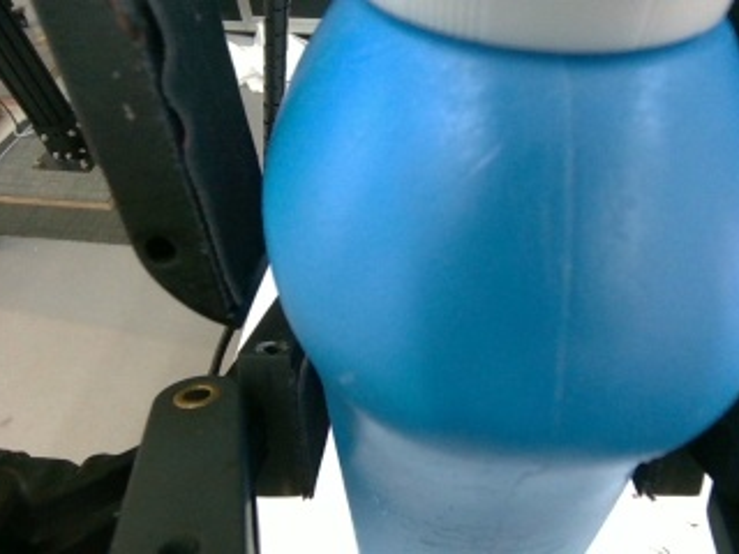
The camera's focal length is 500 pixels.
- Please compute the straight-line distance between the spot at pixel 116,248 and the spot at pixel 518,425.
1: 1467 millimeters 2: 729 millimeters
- 1
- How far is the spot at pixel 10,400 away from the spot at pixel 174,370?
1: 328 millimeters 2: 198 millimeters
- 1
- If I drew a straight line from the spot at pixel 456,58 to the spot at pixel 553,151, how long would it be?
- 12 millimeters
